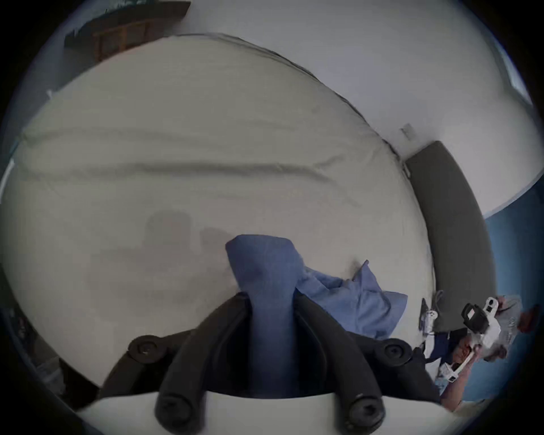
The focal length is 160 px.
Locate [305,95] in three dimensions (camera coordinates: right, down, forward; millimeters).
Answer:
(127, -469, 494)

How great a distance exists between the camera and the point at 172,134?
181 millimetres

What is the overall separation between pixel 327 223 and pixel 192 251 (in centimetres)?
21.0

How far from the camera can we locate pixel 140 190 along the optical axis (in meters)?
0.140

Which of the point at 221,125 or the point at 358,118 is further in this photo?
the point at 358,118

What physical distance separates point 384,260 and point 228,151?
413mm

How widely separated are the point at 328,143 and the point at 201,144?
0.335 metres

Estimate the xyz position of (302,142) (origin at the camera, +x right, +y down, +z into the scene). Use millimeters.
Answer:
(65, -165, 324)

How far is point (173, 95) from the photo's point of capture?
0.206 metres

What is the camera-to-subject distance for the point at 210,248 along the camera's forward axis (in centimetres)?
16.1

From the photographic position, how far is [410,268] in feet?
1.384

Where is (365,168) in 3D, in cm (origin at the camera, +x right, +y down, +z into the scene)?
(32.1, -17.1, 47.6)

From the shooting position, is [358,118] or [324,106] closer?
[324,106]

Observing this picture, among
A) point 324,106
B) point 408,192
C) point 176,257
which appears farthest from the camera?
point 408,192

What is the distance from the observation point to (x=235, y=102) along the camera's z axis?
275 millimetres

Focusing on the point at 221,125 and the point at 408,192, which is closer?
the point at 221,125

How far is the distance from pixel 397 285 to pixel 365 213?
0.773ft

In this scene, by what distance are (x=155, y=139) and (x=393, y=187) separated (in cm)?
85.3

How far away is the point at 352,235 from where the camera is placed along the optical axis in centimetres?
29.0

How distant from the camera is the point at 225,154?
0.703ft

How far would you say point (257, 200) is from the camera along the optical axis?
8.36 inches

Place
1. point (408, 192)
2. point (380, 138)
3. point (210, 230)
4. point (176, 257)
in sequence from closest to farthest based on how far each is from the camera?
point (176, 257) → point (210, 230) → point (408, 192) → point (380, 138)

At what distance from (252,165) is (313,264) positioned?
17.1 cm
